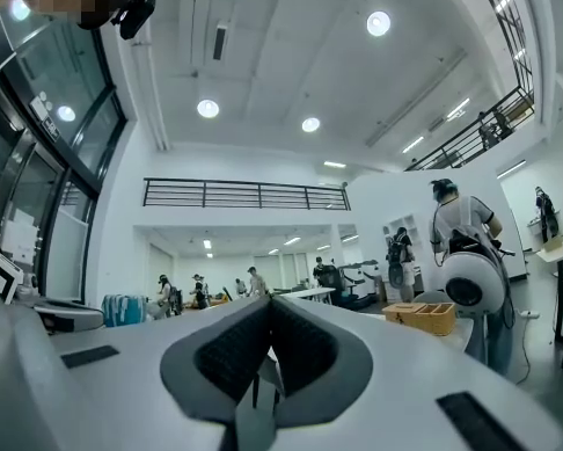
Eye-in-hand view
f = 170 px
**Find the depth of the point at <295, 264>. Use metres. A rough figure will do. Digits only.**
9.2

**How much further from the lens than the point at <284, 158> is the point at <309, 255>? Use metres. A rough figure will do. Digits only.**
3.6

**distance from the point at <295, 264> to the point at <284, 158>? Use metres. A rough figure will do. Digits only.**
5.6

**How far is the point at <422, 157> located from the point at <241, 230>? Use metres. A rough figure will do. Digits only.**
8.6

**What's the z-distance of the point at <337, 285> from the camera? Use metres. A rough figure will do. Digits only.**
3.8

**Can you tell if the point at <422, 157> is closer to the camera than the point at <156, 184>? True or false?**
False

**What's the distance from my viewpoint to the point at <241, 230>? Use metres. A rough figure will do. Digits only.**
4.8

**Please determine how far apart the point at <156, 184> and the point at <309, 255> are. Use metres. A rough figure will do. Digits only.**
7.8

